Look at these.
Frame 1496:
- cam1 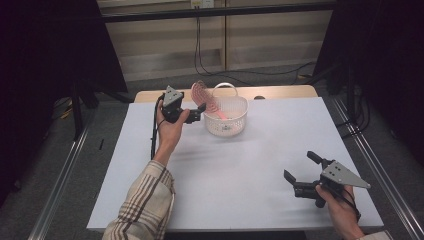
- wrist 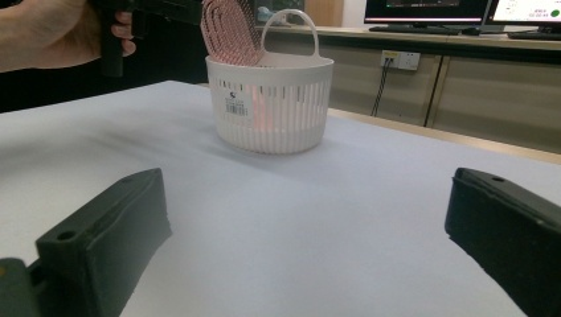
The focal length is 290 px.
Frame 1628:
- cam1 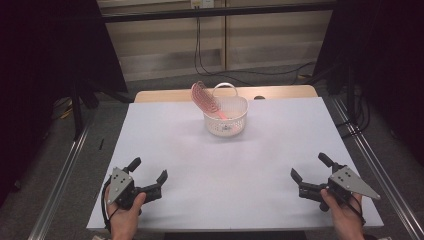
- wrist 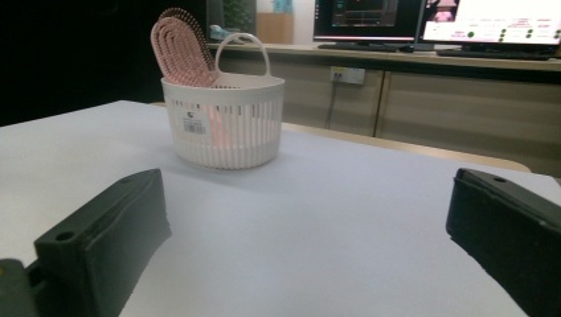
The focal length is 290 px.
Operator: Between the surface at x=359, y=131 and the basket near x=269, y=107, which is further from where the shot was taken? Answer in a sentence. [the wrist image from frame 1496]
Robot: Ranking the basket near x=269, y=107 and the surface at x=359, y=131 by depth, the farther comes out as the surface at x=359, y=131.
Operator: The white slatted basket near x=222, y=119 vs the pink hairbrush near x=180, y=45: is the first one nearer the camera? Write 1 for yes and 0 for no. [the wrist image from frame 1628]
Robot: 1
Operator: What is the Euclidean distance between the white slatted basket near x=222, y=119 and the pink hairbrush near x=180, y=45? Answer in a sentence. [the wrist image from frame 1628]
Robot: Measured in 3D, the distance from the white slatted basket near x=222, y=119 to the pink hairbrush near x=180, y=45 is 5.8 inches.
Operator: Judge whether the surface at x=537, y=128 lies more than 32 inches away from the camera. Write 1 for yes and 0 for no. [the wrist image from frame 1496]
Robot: 1
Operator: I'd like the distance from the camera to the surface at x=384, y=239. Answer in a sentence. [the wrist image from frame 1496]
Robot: The depth of the surface at x=384, y=239 is 8.5 inches.
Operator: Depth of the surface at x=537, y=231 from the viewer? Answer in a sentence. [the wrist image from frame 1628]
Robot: The camera depth at the surface at x=537, y=231 is 2.4 inches.
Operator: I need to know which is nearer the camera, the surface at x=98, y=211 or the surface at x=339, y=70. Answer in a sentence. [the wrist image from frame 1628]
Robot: Between the surface at x=98, y=211 and the surface at x=339, y=70, the one closer to the camera is the surface at x=98, y=211.
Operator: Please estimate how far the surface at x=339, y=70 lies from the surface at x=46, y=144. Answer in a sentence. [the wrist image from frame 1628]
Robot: The vector from the surface at x=339, y=70 to the surface at x=46, y=144 has a length of 50.8 inches.
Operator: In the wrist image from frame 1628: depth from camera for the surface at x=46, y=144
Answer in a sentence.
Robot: The z-distance from the camera to the surface at x=46, y=144 is 16.6 inches.
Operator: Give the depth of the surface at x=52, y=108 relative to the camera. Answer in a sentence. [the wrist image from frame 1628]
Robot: Along the camera's viewing axis, the surface at x=52, y=108 is 41.3 inches out.
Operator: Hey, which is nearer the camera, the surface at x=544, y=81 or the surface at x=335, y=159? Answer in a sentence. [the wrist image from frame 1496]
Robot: Checking the surface at x=544, y=81 against the surface at x=335, y=159, the one with less depth is the surface at x=335, y=159.
